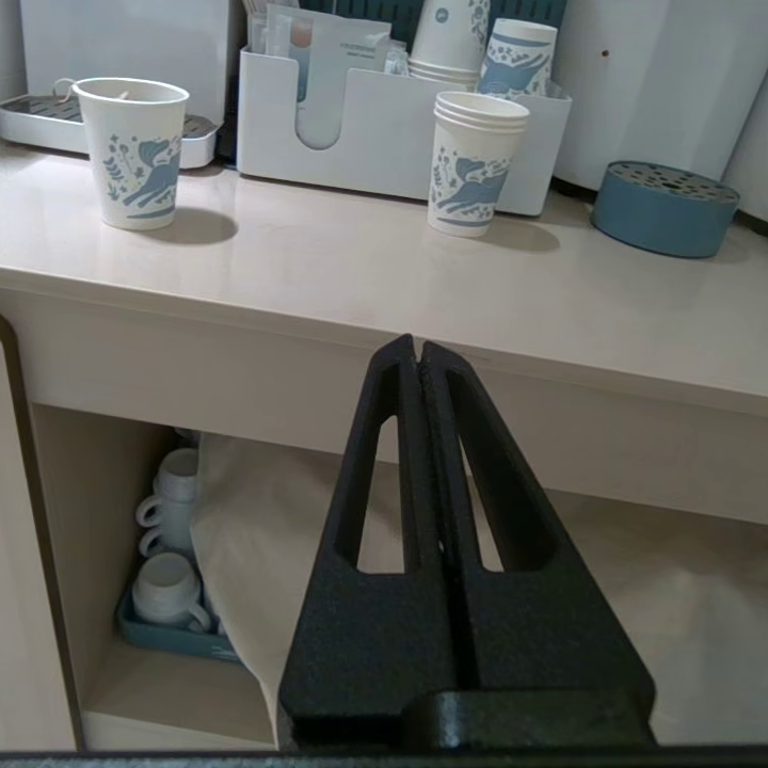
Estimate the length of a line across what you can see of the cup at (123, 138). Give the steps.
Actual span: about 10.9 cm
Endpoints: (113, 226), (131, 79)
Apparent span = sqrt((131 - 113)^2 + (226 - 79)^2) = 148 px
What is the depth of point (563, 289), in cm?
51.9
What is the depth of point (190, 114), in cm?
66.7
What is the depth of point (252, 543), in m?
0.72
